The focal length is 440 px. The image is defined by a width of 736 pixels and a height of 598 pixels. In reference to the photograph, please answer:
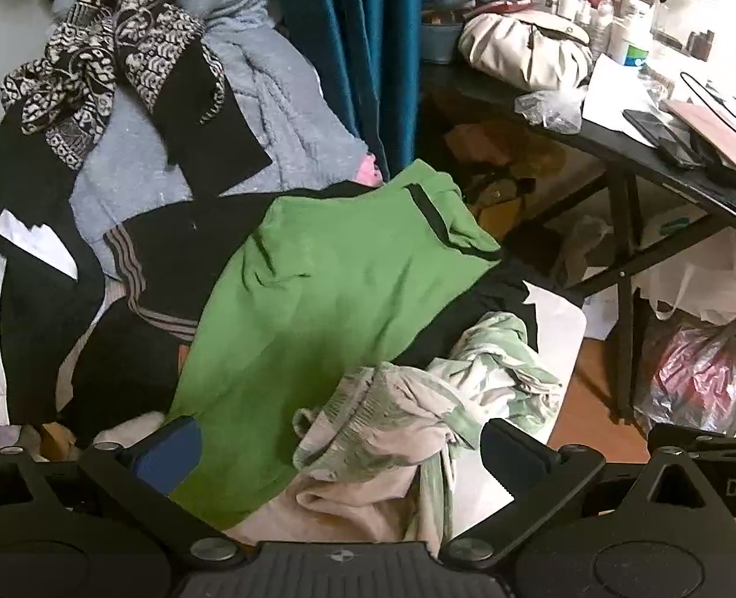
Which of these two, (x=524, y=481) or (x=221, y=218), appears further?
(x=221, y=218)

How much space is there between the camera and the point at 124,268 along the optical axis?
421 mm

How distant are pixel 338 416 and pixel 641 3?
883 millimetres

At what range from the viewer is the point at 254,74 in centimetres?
47.9

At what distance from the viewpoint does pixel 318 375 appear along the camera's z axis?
41.1 cm

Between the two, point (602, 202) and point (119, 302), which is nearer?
point (119, 302)

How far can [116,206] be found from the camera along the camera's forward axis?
0.415 meters

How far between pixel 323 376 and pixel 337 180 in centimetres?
24.0

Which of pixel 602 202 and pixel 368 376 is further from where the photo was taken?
pixel 602 202

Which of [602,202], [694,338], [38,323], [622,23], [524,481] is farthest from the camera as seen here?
[602,202]

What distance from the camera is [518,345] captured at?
0.473 m

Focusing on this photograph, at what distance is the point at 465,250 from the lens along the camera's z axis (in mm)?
547

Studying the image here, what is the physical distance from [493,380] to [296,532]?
265mm

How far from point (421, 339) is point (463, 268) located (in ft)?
0.372

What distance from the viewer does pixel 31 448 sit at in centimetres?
44.1

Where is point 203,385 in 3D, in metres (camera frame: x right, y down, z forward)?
(-0.160, 0.085, 0.407)

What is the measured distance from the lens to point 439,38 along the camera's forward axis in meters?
0.602

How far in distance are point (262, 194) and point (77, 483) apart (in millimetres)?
415

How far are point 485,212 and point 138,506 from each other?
36.26 inches

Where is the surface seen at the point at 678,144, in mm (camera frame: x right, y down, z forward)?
(465, -232, 511)

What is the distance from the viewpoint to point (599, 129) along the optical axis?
0.528m

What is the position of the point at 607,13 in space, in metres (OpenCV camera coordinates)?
(0.453, -0.532, 0.606)

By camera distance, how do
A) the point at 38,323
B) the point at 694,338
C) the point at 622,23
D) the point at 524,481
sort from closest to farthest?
the point at 524,481 → the point at 38,323 → the point at 622,23 → the point at 694,338
